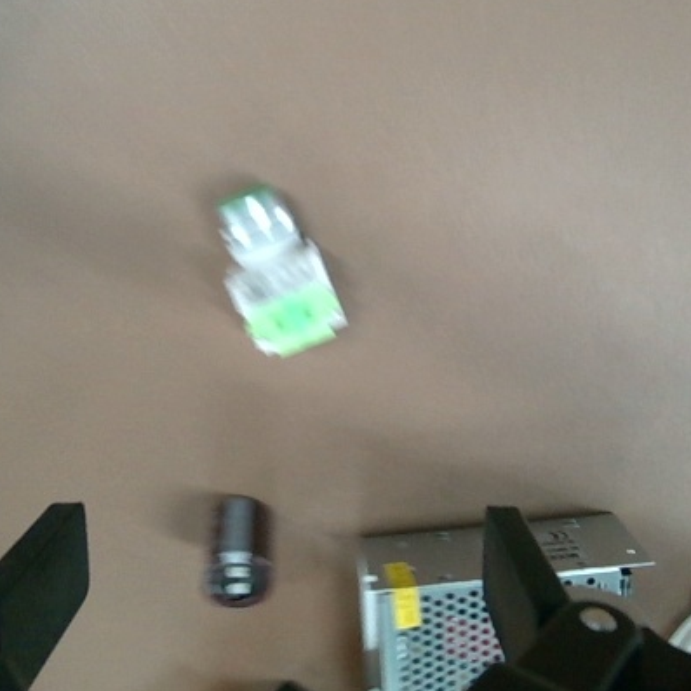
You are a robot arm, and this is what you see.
Is the gripper going to be short of the capacitor even after moving 21 centimetres in the direction it points?
no

How far apart sideways are the gripper tips and the capacitor, and in what direction? Use cm.
2.7 centimetres left

The capacitor relative to the end effector axis, up/down, as seen from the wrist camera? Use cm.
5.4 centimetres down

